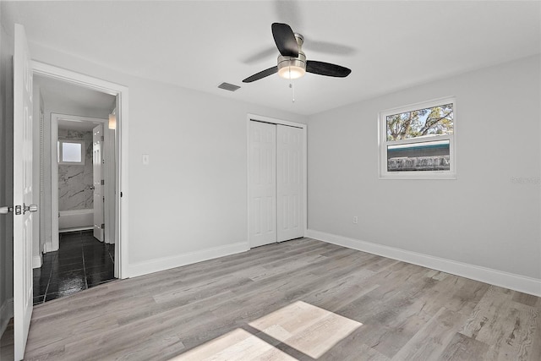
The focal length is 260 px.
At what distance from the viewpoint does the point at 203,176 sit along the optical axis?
366cm

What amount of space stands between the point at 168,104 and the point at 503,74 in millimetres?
3885

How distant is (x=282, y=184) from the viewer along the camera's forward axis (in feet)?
15.4

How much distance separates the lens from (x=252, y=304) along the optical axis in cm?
238

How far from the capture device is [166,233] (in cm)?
331

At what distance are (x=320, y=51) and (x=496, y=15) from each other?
1.35m

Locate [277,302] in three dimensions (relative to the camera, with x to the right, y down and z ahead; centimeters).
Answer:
(7, 116, 243)

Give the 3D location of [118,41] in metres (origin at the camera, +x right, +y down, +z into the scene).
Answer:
(-1.37, -1.26, 2.31)

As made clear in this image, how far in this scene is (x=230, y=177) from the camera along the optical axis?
3949mm

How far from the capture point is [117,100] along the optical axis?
3.02m

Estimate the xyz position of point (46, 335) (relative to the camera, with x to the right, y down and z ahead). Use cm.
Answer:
(-168, 116, 191)

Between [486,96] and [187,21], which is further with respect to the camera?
[486,96]

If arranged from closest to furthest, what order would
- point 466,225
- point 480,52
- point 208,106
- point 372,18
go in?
point 372,18 → point 480,52 → point 466,225 → point 208,106

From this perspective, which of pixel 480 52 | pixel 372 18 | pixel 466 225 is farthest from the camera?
pixel 466 225

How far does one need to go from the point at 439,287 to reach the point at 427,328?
3.14ft

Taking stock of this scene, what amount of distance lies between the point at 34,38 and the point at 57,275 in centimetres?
260

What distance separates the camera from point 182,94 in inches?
136

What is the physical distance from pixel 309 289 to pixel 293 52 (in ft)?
7.43

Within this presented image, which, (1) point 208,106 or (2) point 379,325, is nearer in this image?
(2) point 379,325

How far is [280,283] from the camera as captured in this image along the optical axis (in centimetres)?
285

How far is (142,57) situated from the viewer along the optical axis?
8.54ft

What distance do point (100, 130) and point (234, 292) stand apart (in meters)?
4.08
